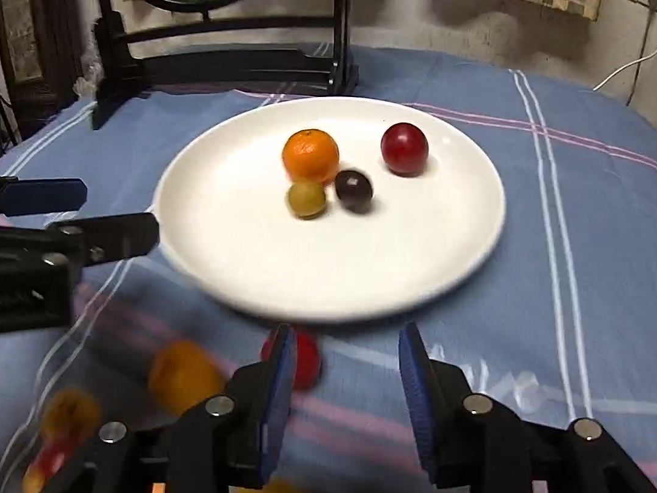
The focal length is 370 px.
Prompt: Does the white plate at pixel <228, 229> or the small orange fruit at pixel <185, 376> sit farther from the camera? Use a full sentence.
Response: Between the white plate at pixel <228, 229> and the small orange fruit at pixel <185, 376>, the greater distance from the camera belongs to the white plate.

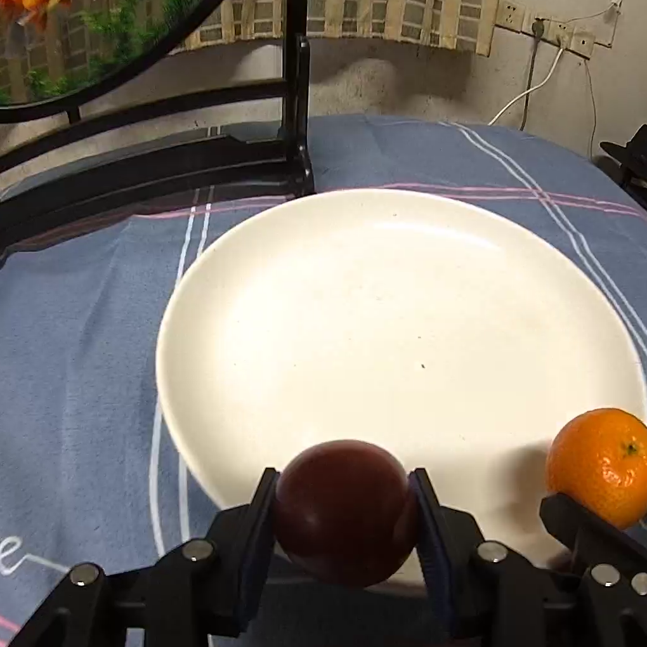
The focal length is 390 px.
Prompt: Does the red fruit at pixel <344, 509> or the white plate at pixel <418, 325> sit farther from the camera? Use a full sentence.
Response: Between the red fruit at pixel <344, 509> and the white plate at pixel <418, 325>, the greater distance from the camera belongs to the white plate.

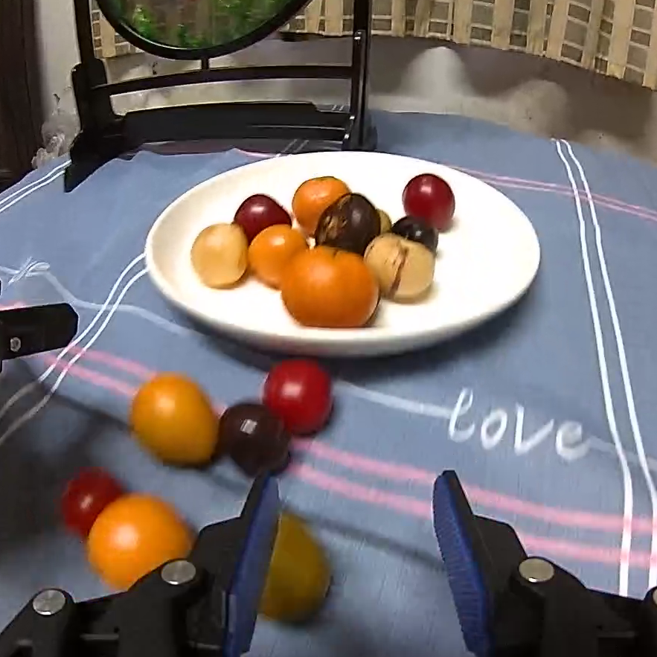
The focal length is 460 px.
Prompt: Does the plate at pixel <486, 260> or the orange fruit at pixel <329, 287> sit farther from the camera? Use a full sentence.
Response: Between the plate at pixel <486, 260> and the orange fruit at pixel <329, 287>, the greater distance from the camera belongs to the plate.

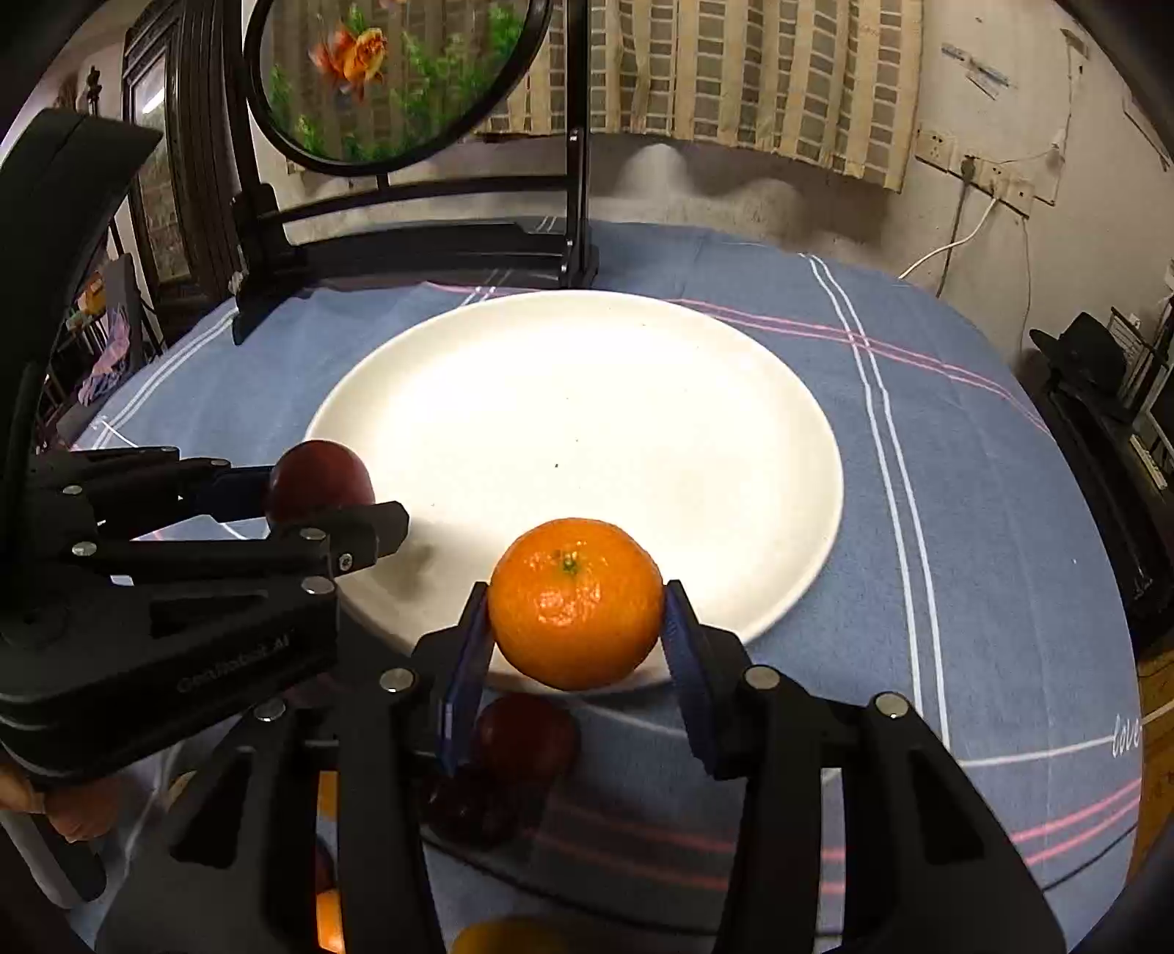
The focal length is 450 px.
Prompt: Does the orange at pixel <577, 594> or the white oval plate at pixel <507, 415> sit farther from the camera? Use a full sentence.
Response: Between the orange at pixel <577, 594> and the white oval plate at pixel <507, 415>, the greater distance from the camera belongs to the white oval plate.

